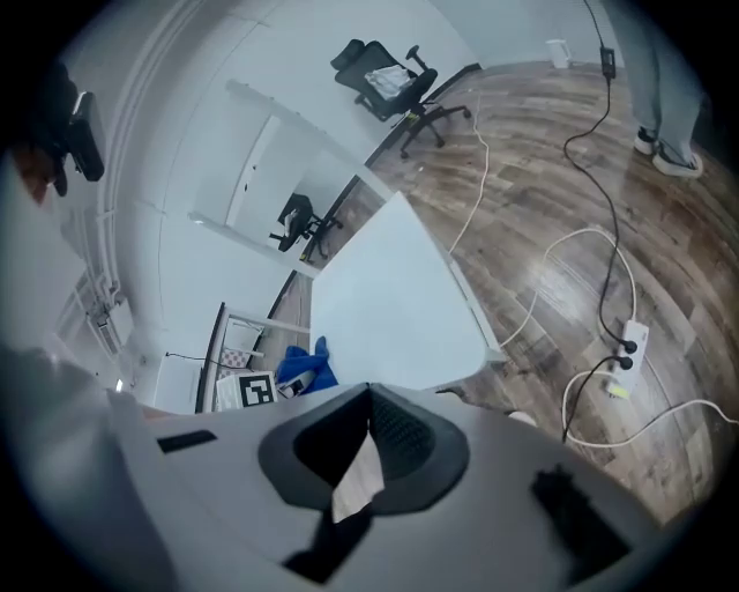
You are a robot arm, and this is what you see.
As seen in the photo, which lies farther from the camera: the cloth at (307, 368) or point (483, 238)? point (483, 238)
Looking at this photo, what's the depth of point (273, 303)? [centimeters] 283.8
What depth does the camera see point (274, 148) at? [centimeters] 25.8
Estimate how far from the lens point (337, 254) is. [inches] 19.6
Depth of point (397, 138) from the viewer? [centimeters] 162.4
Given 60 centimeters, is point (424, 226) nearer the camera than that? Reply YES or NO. YES
